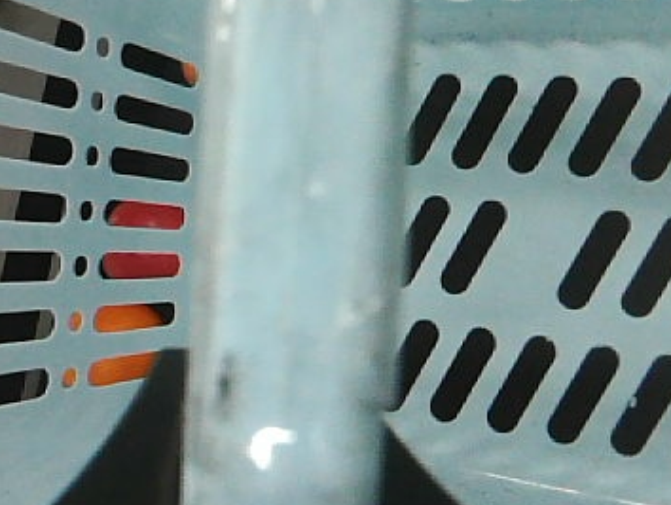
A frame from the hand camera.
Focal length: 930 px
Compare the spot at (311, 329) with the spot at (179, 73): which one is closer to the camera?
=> Closer: the spot at (311, 329)
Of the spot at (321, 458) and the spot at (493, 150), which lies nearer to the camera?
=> The spot at (321, 458) is nearer.
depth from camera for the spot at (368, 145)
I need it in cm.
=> I'd estimate 7.8 centimeters.
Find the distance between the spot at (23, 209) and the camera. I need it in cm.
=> About 26.0 centimeters.
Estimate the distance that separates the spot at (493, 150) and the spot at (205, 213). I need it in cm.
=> They're about 24.4 centimeters apart.
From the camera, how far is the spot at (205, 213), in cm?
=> Approximately 7.8 centimeters.
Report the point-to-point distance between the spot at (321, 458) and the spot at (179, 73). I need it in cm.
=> Roughly 25.7 centimeters.
